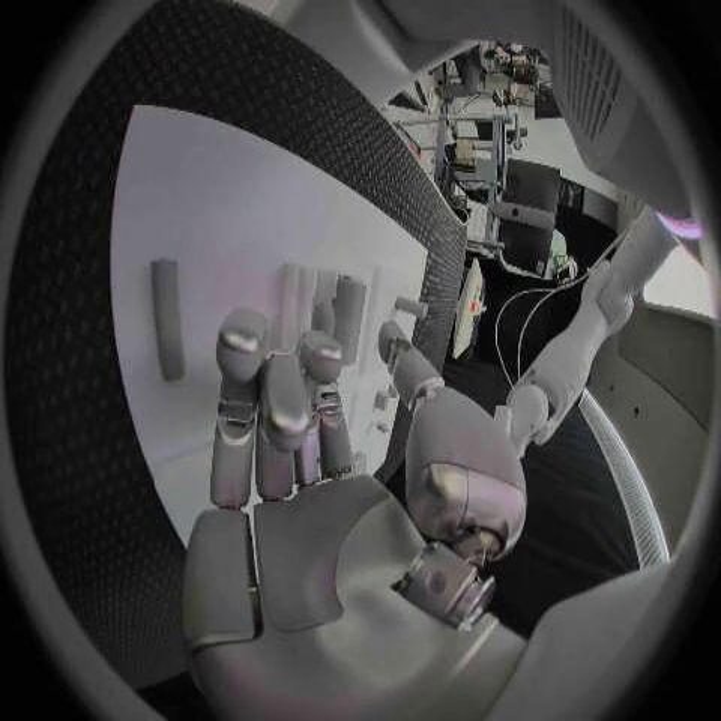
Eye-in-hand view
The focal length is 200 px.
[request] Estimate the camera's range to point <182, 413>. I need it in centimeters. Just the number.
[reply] 10.0
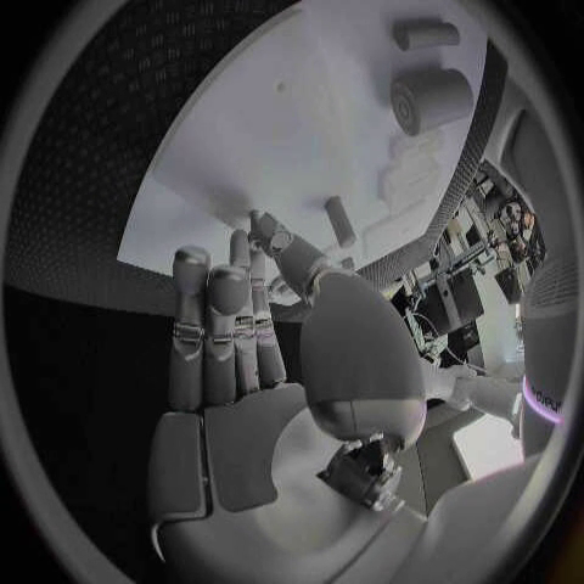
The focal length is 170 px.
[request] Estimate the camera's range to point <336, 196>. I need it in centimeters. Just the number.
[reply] 13.5
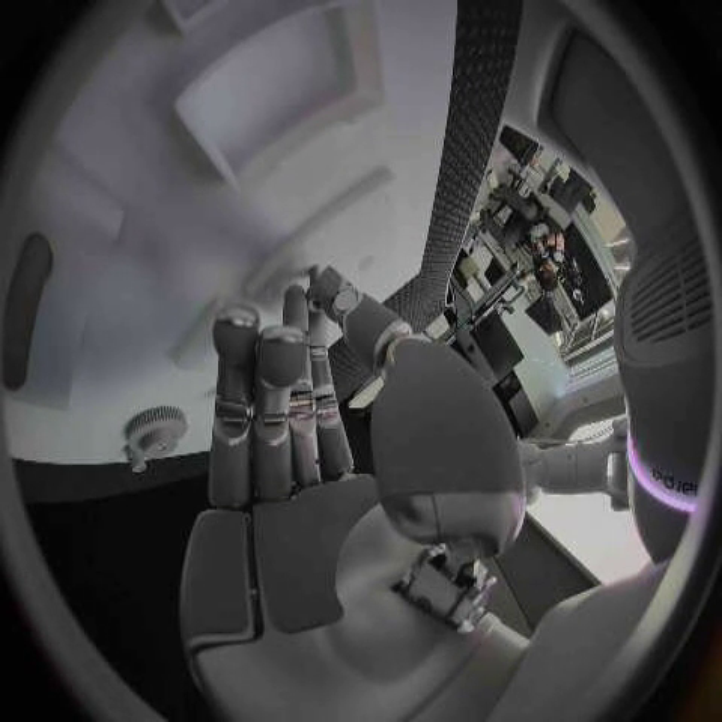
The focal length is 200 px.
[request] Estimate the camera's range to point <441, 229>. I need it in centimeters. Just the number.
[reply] 21.8
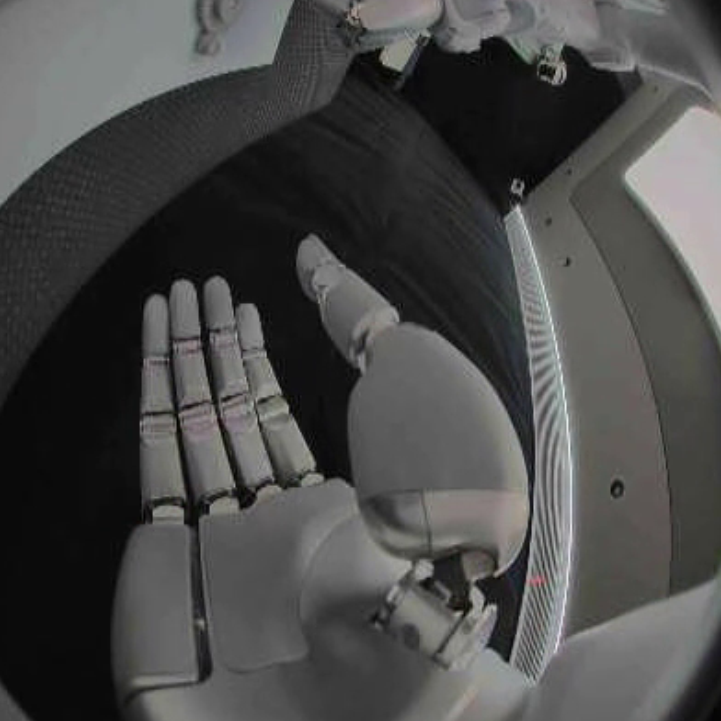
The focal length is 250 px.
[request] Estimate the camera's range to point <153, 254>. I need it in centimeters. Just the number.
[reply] 21.1
